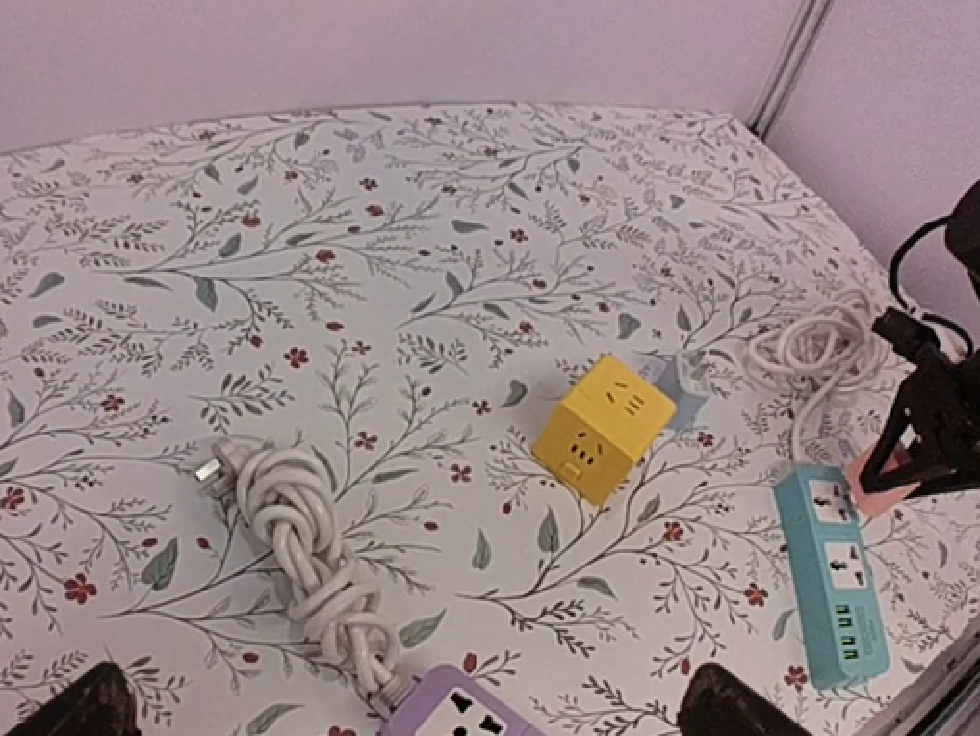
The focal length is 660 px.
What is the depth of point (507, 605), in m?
0.355
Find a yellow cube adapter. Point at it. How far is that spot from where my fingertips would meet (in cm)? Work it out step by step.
Where the fingertips would meet: at (408, 715), depth ≈ 9.3 cm
Yellow cube adapter: at (601, 428), depth ≈ 36.8 cm
Forward = object depth − fingertip depth = 36.8 − 9.3 = 27.5 cm
Right of the fingertips ≈ 11.2 cm
Down from the fingertips ≈ -2.2 cm
Straight-line distance = √(forward² + right² + down²) = √(27.5² + 11.2² + (-2.2)²) = 29.8 cm
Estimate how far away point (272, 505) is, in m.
0.324
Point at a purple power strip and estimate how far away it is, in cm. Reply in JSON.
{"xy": [453, 731], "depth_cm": 27.9}
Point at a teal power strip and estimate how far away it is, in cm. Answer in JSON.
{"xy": [838, 598], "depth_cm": 34.5}
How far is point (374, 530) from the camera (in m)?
0.373
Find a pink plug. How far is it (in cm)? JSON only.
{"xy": [871, 505], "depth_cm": 36.8}
